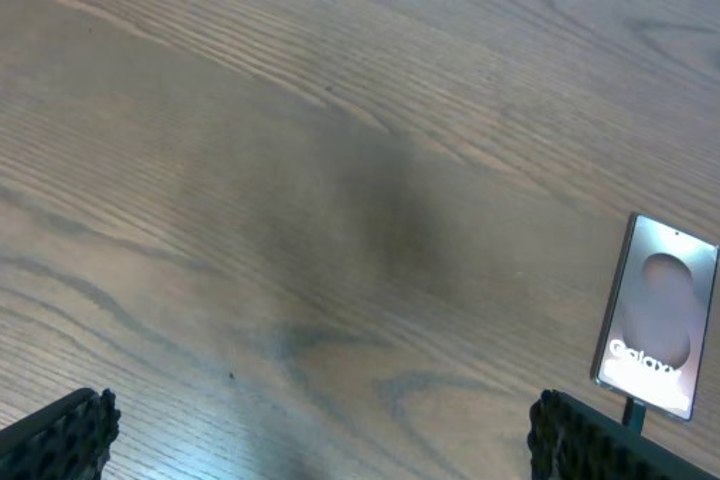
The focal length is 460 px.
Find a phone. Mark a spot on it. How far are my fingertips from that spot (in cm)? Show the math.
Where the fingertips would meet: at (319, 418), depth ≈ 9.5 cm
Phone: at (648, 360), depth ≈ 37.2 cm
Ahead = object depth - fingertip depth = 37.2 - 9.5 = 27.7 cm
Right of the fingertips ≈ 26.7 cm
Down from the fingertips ≈ 5.2 cm
Straight-line distance = √(ahead² + right² + down²) = √(27.7² + 26.7² + 5.2²) = 38.8 cm
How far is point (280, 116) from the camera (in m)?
0.42
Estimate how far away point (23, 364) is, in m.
0.33
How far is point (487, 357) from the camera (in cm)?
36.3
